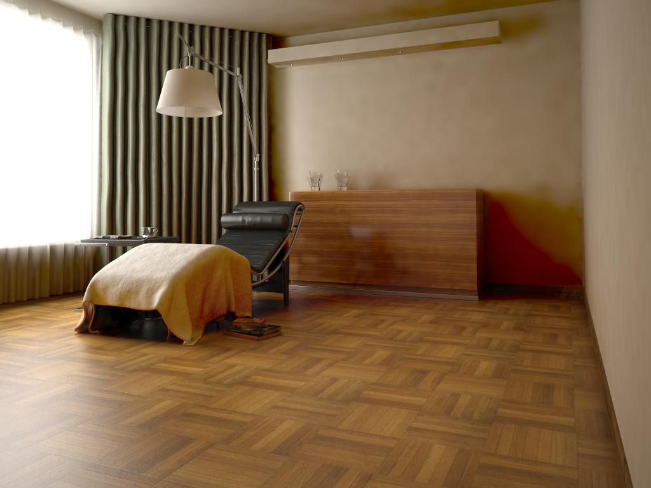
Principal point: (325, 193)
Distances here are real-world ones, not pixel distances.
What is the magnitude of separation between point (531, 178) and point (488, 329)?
1.80m

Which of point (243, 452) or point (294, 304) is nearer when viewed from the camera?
point (243, 452)

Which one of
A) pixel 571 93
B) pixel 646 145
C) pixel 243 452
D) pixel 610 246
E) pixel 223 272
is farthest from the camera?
pixel 571 93

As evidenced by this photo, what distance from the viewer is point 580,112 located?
15.1 feet

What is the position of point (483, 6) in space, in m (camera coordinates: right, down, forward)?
(1.35, -1.61, 4.81)

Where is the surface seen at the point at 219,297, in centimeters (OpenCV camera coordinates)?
(-65, 63, 343)

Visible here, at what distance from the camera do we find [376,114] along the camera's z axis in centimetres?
530

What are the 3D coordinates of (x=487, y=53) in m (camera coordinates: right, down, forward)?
(1.42, -1.22, 4.91)

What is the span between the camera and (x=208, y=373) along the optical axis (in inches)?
99.3

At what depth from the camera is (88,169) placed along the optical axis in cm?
492

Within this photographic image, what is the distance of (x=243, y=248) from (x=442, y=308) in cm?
156

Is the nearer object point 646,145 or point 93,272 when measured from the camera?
point 646,145

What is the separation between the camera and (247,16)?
5.06m

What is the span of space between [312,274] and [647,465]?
4.06 meters

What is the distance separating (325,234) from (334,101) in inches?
53.0

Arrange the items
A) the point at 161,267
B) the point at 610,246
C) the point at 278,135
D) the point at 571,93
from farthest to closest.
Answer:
1. the point at 278,135
2. the point at 571,93
3. the point at 161,267
4. the point at 610,246

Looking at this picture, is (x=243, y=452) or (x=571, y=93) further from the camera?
(x=571, y=93)

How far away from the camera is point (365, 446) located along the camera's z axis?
1745mm

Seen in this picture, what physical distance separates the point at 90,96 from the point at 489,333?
12.6 feet

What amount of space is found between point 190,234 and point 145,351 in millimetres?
2465

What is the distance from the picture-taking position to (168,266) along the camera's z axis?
323 cm

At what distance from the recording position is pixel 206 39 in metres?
5.33

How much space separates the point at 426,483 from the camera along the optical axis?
1511 mm
